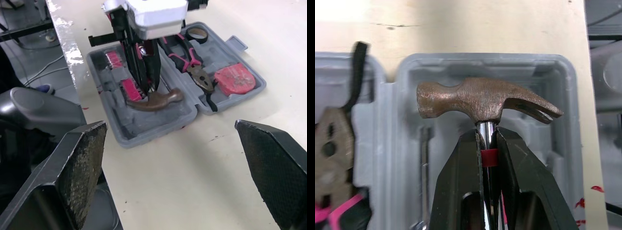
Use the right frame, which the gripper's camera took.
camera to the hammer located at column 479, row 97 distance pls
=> approximately 9.5 centimetres
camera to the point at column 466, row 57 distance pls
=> approximately 12.2 centimetres
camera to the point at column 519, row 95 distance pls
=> approximately 9.6 centimetres
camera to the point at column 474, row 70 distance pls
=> approximately 12.6 centimetres
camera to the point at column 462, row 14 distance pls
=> approximately 14.4 centimetres
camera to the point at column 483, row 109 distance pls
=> approximately 9.5 centimetres
